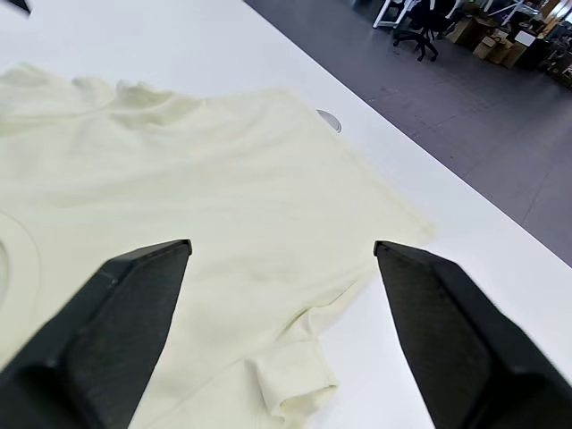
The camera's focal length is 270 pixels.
Pick the farther one: the point at (406, 255) or the point at (46, 93). Tell me briefly. -> The point at (46, 93) is further away.
Give the depth of the point at (207, 153) relative to the camera. Tell me briefly. -> Approximately 31.0 centimeters.
How much more distant from the viewpoint is the point at (330, 184) than the point at (274, 349)? Tell me briefly. -> Around 13.2 centimeters deeper.
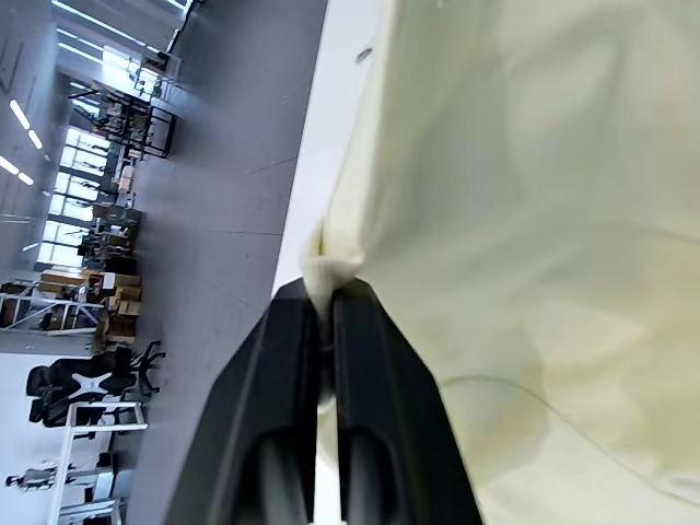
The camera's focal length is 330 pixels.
Pick the farther one: the point at (651, 276) or the point at (384, 331). Tell me briefly. -> The point at (651, 276) is further away.
Give the depth of the point at (615, 233) relative to the camera. Tell me briefly. -> Approximately 15.8 centimeters.
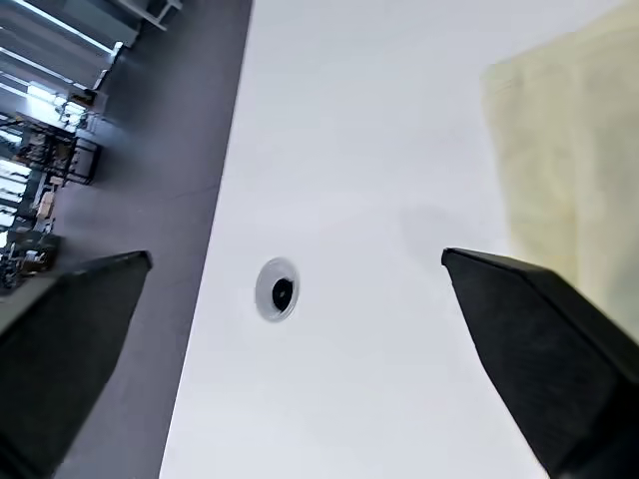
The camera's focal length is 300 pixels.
Pick the farther one: the point at (623, 143) or the point at (457, 191). Tell me briefly. -> The point at (457, 191) is further away.
Give the depth of the point at (428, 161) relative to the camera. Tell me briefly. -> Approximately 22.3 centimeters.
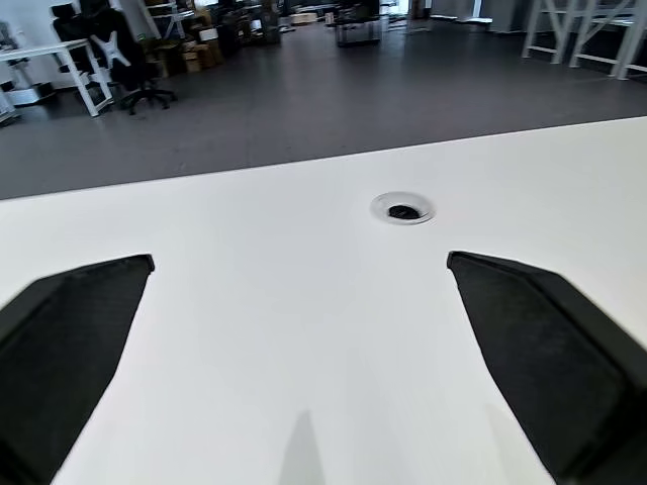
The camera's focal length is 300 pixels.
Pick the farther one: the point at (90, 334) or the point at (186, 384). Tell me briefly. -> The point at (186, 384) is further away.
Give the depth of the point at (481, 460) relative to the camera. Tell me briefly. -> Approximately 14.5 centimeters.
